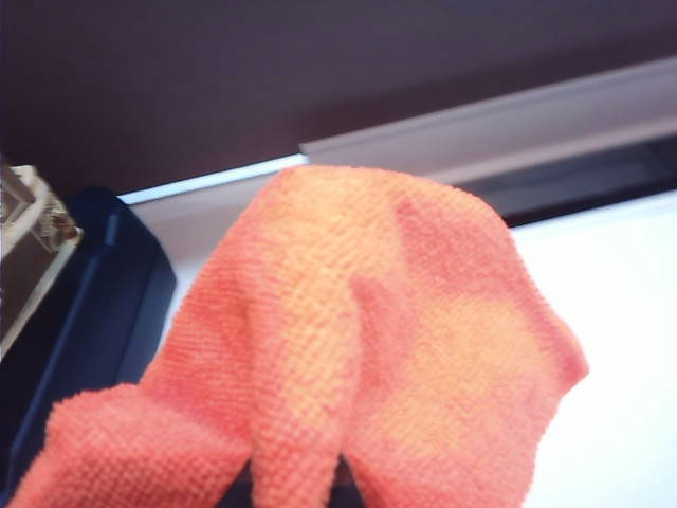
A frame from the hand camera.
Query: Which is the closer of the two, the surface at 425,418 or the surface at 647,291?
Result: the surface at 425,418
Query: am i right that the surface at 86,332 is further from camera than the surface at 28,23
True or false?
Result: false
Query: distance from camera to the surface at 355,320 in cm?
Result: 9.0 cm
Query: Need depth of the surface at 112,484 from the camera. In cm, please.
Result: 8.6 cm
